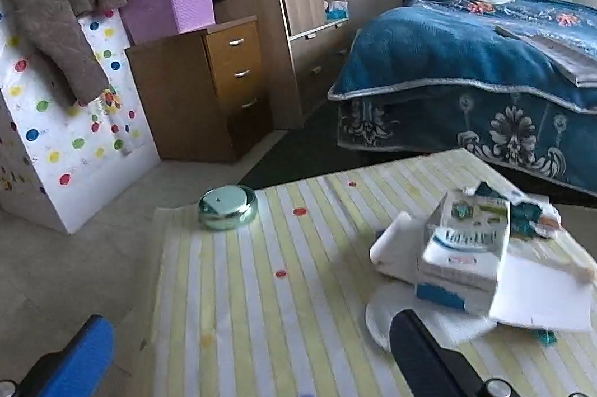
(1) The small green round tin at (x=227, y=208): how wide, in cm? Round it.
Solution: roughly 7 cm
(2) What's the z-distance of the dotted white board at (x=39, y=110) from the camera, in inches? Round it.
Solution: Approximately 41 in.
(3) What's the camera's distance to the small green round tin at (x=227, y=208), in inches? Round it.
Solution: Roughly 15 in from the viewpoint.
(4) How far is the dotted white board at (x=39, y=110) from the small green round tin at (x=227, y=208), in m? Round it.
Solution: Around 1.09 m, point to point.
